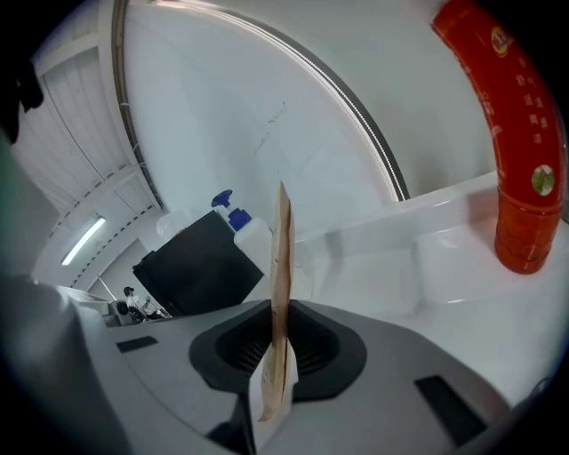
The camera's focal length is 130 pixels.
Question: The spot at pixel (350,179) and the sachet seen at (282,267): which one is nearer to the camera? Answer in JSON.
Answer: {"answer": "sachet seen at (282,267)"}

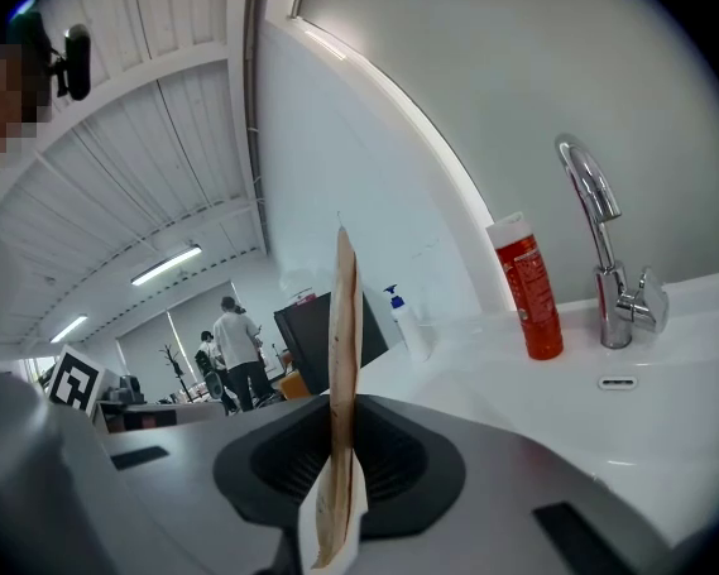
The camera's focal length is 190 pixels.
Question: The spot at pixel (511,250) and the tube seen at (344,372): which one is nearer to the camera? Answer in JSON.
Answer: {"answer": "tube seen at (344,372)"}

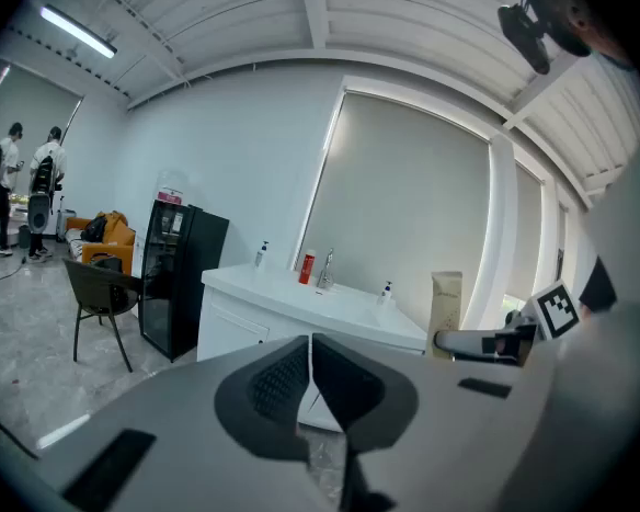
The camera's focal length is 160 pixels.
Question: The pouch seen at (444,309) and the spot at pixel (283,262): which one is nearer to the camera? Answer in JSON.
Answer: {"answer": "pouch seen at (444,309)"}

